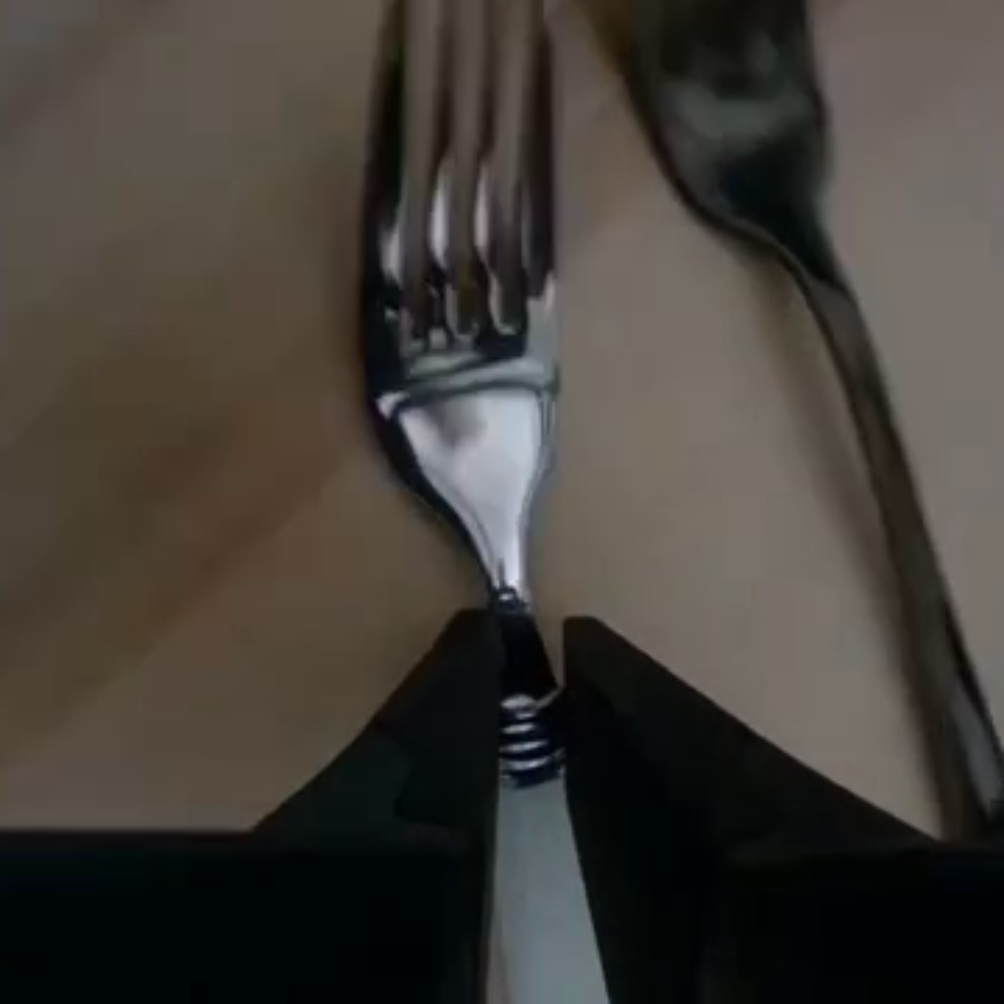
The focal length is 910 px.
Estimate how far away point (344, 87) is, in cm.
8.5
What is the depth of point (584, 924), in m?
0.109
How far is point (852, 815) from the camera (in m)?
0.061
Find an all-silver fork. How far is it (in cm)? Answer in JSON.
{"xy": [458, 204], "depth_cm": 8.7}
